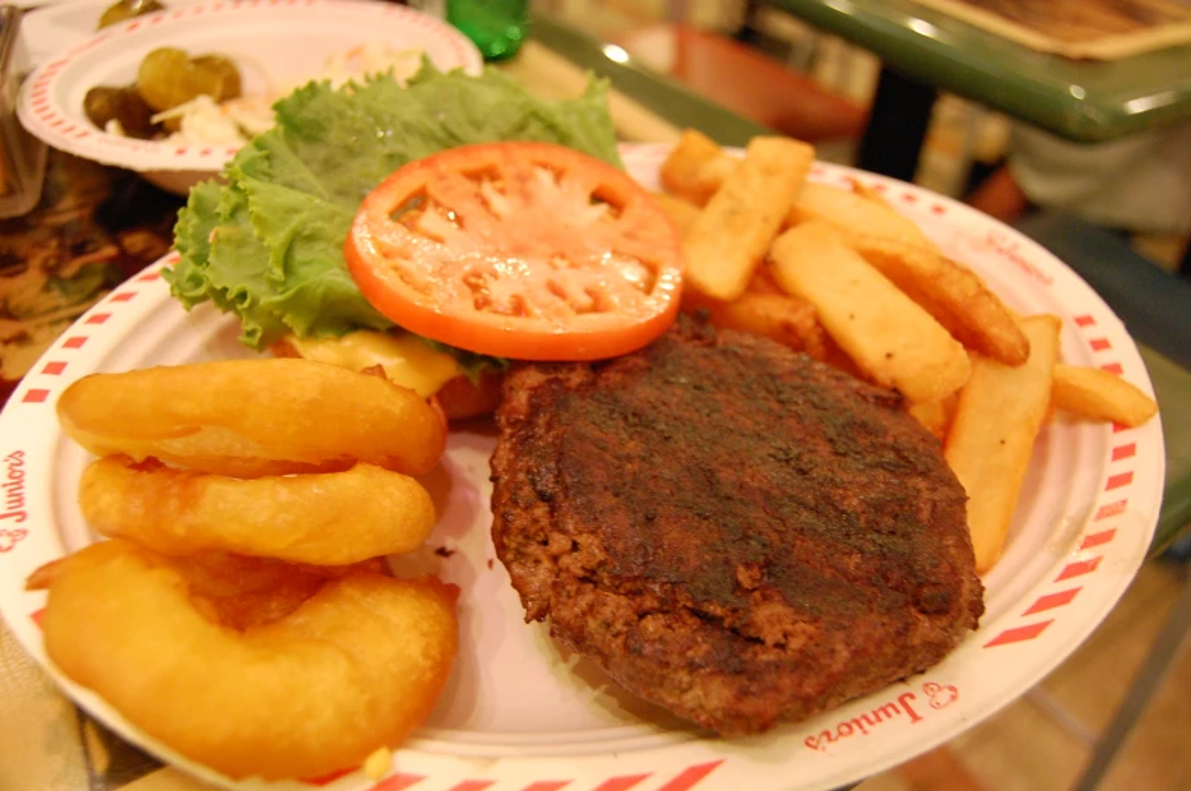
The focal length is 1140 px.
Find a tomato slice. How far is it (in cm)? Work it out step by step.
Location: (518, 252)
Edge pixels: (351, 231), (678, 274)
Span in pixels = √((678 - 351)² + (274 - 231)²) = 330 px
True span ≈ 8.9 cm
Depth = focal length · true span / span in pixels = 1140 · 8.9 / 330 = 30.7 cm
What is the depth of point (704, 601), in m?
0.24
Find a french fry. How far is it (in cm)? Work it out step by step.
Location: (1002, 433)
Edge pixels: (977, 570), (1032, 318)
Span in pixels = √((1032 - 977)² + (570 - 318)²) = 258 px
True span ≈ 6.7 cm
Depth = focal length · true span / span in pixels = 1140 · 6.7 / 258 = 29.6 cm
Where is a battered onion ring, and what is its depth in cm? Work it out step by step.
Location: (254, 670)
Edge pixels: (44, 630), (442, 688)
Span in pixels = √((442 - 44)² + (688 - 630)²) = 402 px
True span ≈ 7.6 cm
Depth = focal length · true span / span in pixels = 1140 · 7.6 / 402 = 21.6 cm
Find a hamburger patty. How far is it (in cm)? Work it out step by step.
Location: (729, 529)
Edge pixels: (496, 451), (979, 611)
Span in pixels = √((979 - 496)² + (611 - 451)²) = 509 px
True span ≈ 11.3 cm
Depth = focal length · true span / span in pixels = 1140 · 11.3 / 509 = 25.3 cm
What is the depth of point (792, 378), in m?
0.29
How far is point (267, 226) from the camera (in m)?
0.31
